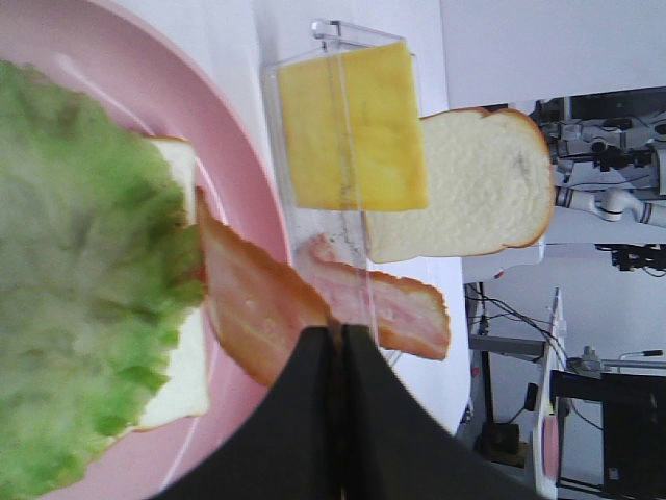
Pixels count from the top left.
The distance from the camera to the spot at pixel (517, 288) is 332 centimetres.
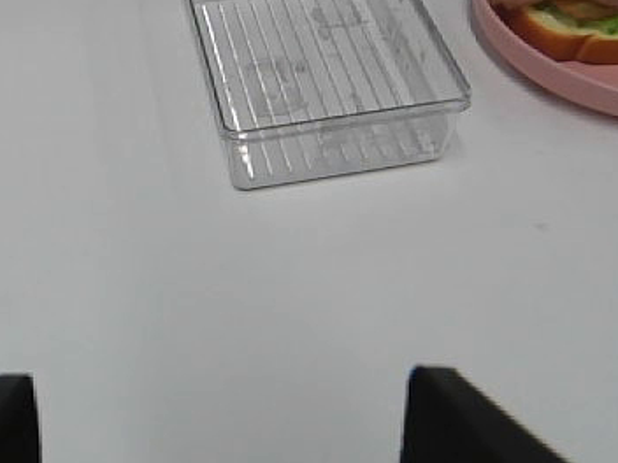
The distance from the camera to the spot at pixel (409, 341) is 42 centimetres.
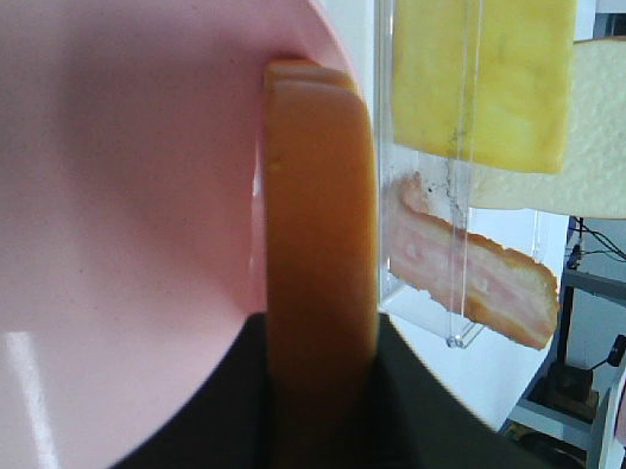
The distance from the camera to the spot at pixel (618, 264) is 305 centimetres.
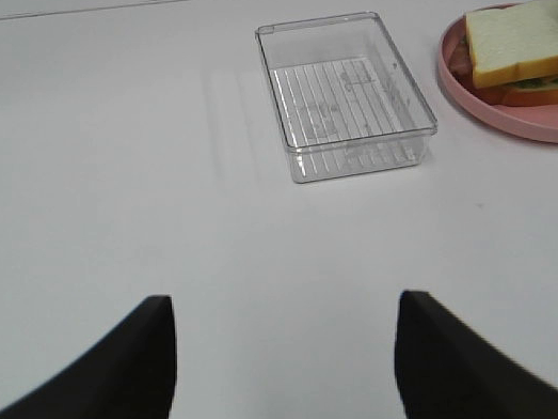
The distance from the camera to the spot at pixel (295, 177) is 48 centimetres.
